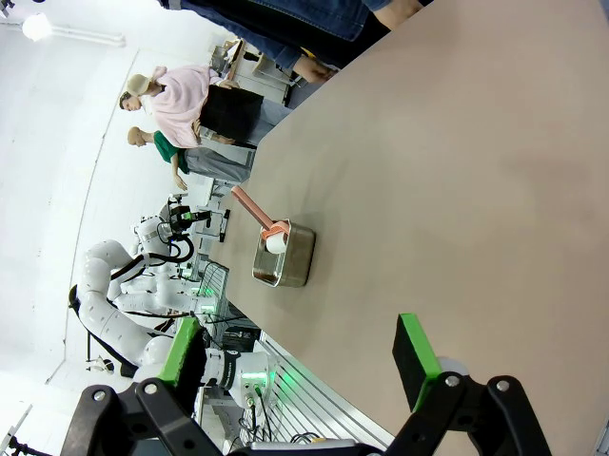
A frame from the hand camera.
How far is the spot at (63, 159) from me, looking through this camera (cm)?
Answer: 365.3 centimetres.
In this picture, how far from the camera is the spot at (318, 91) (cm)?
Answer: 79.6 centimetres or so.
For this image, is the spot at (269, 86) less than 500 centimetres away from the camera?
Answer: yes
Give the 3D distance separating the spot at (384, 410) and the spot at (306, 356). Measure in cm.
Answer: Best guess: 21.9 centimetres.
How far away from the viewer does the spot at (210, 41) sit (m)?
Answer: That's 4.210 metres.
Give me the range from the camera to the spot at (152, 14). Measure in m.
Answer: It's roughly 3.663 metres from the lens.
